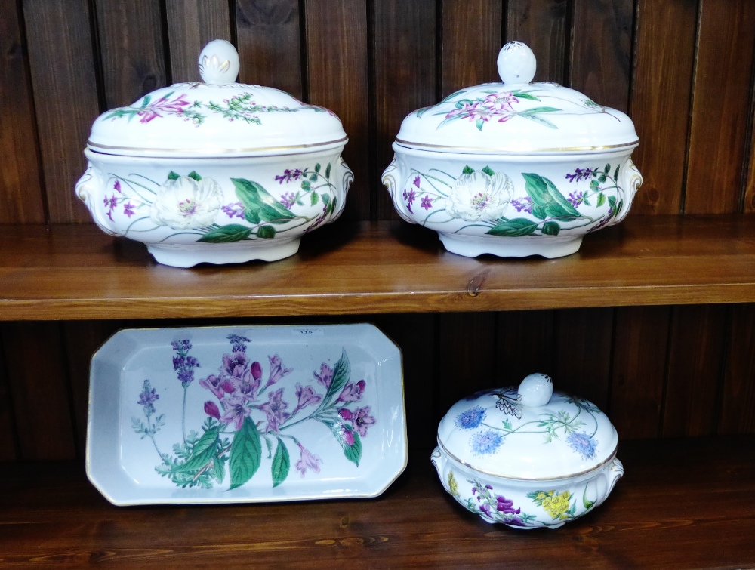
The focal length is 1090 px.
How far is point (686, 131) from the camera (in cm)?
126.8
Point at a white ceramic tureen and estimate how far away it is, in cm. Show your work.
Pixel: (214, 169)
Edge pixels: (78, 180), (343, 164)
Apparent span = sqrt((343 - 78)^2 + (180 - 164)^2) = 265 px
Actual span ≈ 25.1 cm
Depth = focal length * actual span / apparent span = 1090 * 25.1 / 265 = 103.2 cm
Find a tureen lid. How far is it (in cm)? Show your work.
Pixel: (215, 118)
Edge pixels: (95, 121), (335, 116)
Apparent span = sqrt((335 - 95)^2 + (121 - 116)^2) = 240 px
Actual span ≈ 22.6 cm
Depth = focal length * actual span / apparent span = 1090 * 22.6 / 240 = 102.6 cm
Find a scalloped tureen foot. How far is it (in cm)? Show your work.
Pixel: (222, 253)
Edge pixels: (152, 256), (297, 248)
Apparent span = sqrt((297 - 152)^2 + (256 - 248)^2) = 145 px
Actual span ≈ 14.3 cm
Depth = focal length * actual span / apparent span = 1090 * 14.3 / 145 = 107.5 cm
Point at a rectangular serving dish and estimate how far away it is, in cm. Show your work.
Pixel: (244, 414)
Edge pixels: (88, 421), (403, 408)
Apparent span = sqrt((403 - 88)^2 + (421 - 408)^2) = 315 px
Actual span ≈ 36.0 cm
Depth = focal length * actual span / apparent span = 1090 * 36.0 / 315 = 124.6 cm
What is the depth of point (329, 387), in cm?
124.9
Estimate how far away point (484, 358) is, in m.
1.328
